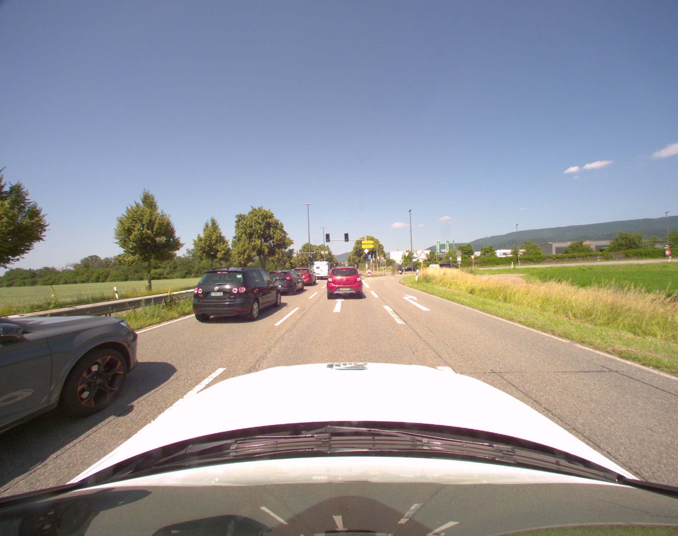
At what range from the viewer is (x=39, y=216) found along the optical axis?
55.7ft

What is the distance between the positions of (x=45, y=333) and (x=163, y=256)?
30.3 m

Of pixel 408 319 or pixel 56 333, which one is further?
pixel 408 319

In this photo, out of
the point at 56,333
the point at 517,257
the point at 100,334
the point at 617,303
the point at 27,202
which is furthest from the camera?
the point at 517,257

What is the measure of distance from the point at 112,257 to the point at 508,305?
31554 millimetres

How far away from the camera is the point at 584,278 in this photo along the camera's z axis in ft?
69.1

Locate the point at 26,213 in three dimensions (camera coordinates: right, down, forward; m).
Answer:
(-20.16, -3.29, 16.11)

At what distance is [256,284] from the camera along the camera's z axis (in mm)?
7783

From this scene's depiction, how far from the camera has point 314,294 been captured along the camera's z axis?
47.9ft

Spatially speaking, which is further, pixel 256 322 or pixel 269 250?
pixel 269 250

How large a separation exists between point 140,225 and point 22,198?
33.5ft

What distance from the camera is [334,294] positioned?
12.5 meters

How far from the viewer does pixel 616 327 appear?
20.8 feet

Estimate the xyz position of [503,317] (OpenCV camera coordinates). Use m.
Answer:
(4.52, 1.42, 7.19)

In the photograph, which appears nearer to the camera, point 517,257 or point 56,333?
point 56,333

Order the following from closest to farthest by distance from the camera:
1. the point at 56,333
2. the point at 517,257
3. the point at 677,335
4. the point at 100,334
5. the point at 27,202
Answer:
the point at 56,333, the point at 100,334, the point at 677,335, the point at 27,202, the point at 517,257

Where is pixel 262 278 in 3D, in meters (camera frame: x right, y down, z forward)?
(-2.77, 0.39, 8.62)

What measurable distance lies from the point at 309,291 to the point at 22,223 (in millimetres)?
18954

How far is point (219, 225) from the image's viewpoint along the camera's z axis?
39817 millimetres

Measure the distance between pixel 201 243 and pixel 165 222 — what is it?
37.7 feet

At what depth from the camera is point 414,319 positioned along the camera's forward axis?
23.2 feet

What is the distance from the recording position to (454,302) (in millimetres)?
10323

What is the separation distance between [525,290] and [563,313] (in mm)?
3093
